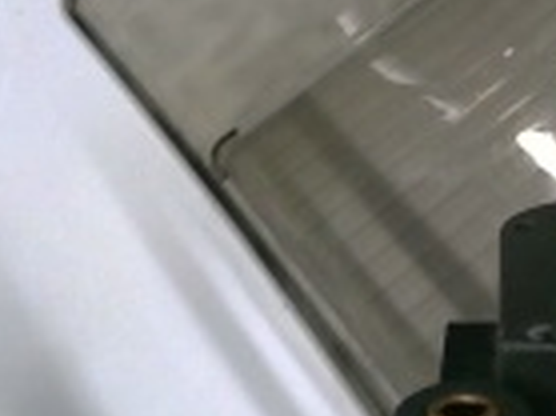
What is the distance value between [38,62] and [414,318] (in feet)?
0.60

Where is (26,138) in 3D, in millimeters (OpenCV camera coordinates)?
(-83, -24, 328)

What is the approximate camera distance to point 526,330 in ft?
0.24

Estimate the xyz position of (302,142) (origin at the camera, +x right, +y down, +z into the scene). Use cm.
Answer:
(0.8, -2.1, 28.0)

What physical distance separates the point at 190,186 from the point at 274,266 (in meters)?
0.12

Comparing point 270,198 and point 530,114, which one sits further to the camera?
point 270,198

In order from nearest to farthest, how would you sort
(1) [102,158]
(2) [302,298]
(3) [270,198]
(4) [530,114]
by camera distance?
(2) [302,298], (4) [530,114], (3) [270,198], (1) [102,158]

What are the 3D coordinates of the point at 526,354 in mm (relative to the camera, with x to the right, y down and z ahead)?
(21, 12, 71)

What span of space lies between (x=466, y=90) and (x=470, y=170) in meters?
0.03

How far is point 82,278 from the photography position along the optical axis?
288 mm

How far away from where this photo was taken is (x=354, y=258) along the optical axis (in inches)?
9.94

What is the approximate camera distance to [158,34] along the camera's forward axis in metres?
0.25

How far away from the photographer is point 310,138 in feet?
0.92

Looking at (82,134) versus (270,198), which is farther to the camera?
(82,134)

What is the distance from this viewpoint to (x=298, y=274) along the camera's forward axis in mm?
258

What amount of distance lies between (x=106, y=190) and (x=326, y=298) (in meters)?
0.09

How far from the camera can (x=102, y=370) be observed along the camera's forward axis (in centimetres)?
26.9

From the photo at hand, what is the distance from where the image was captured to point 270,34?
27.0 cm

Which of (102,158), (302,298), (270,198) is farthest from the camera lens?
(102,158)

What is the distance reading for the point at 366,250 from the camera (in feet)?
0.83

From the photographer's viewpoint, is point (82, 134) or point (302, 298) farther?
point (82, 134)

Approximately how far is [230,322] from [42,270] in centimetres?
7.0

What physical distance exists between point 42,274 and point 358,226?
102 mm
